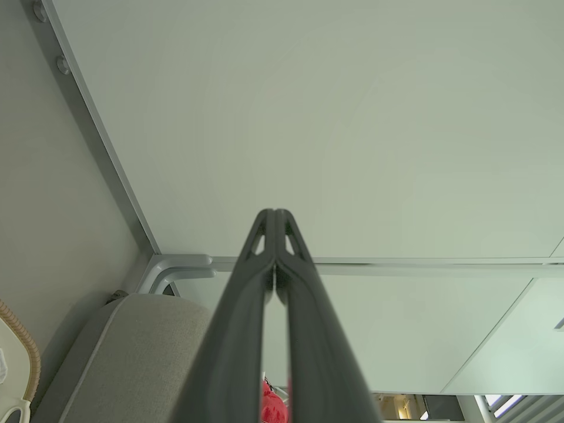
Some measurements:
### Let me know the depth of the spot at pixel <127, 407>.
48.0 cm

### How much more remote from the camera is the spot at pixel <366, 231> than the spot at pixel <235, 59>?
23.4 cm

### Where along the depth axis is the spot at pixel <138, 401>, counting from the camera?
48.8 cm

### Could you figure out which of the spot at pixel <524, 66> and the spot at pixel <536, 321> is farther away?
the spot at pixel <536, 321>

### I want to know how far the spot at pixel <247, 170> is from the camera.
69.5 cm

